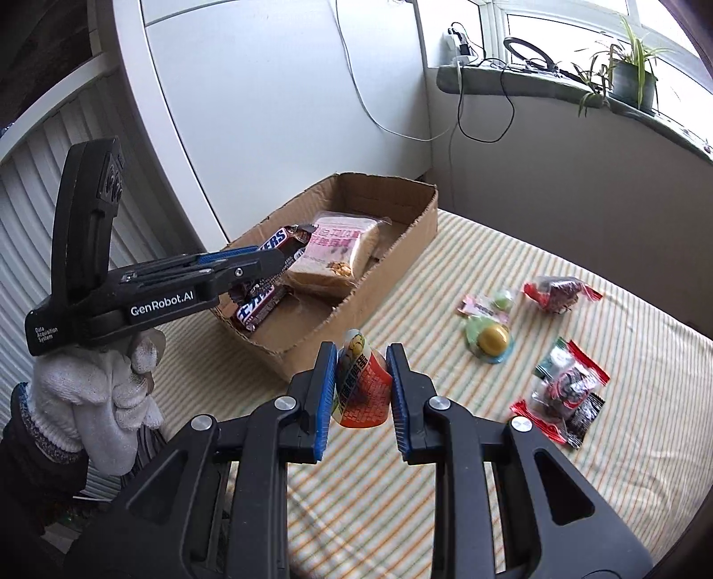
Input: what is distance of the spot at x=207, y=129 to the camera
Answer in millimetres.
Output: roughly 301 millimetres
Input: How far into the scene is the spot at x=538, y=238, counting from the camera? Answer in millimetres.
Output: roughly 625 millimetres
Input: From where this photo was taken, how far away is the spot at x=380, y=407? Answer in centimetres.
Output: roughly 9.8 centimetres
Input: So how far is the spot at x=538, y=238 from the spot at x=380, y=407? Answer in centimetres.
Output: roughly 73.4 centimetres
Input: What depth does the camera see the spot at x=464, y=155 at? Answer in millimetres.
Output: roughly 649 millimetres
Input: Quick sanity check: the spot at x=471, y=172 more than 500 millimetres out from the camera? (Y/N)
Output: Y
